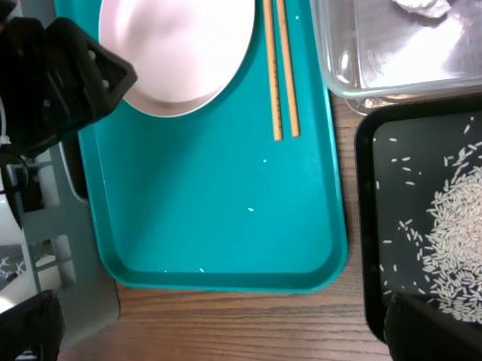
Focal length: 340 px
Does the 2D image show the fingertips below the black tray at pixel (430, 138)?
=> yes
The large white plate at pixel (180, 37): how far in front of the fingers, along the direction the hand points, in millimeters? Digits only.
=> 311
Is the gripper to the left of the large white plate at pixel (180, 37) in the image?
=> no
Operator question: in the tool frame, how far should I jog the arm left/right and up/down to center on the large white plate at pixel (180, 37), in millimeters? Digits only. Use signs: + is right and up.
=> [-46, 66]
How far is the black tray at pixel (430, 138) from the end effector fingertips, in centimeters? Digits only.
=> 24
